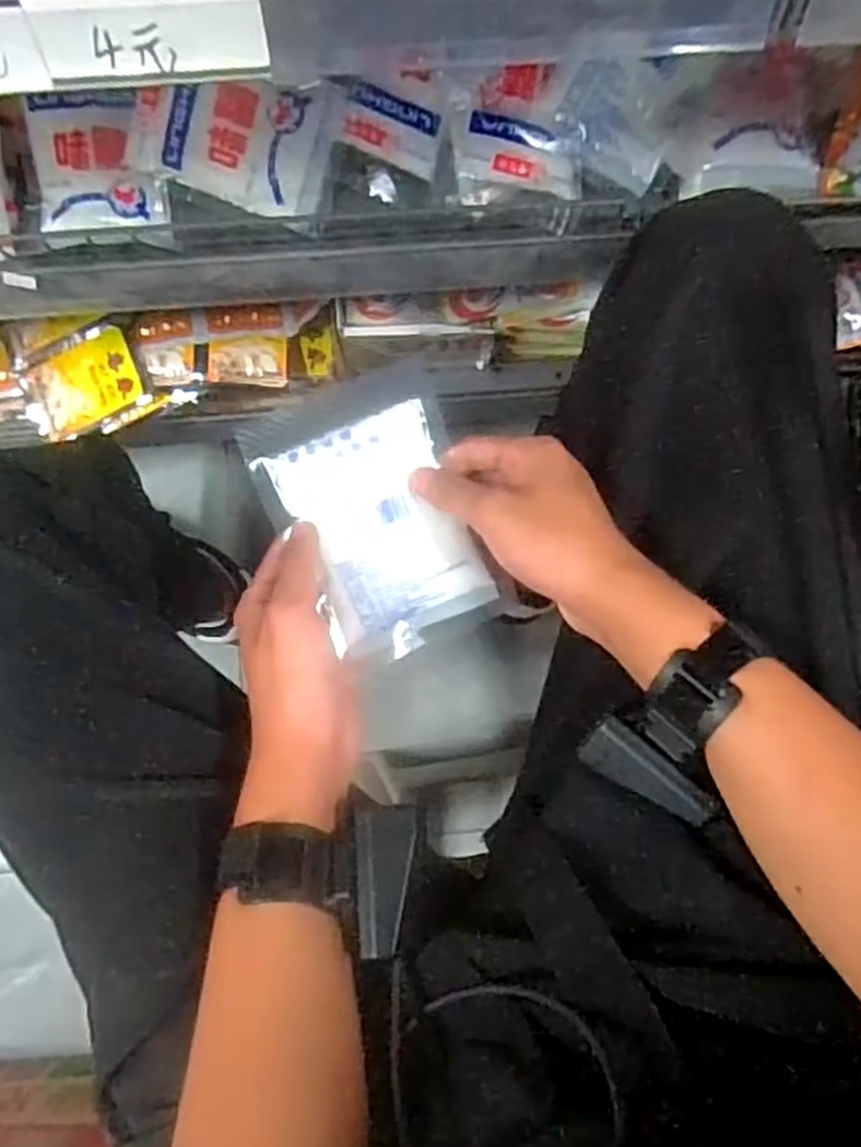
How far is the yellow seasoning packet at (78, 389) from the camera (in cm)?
77.2
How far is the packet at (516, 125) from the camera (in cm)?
55.0
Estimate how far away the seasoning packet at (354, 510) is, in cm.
48.1
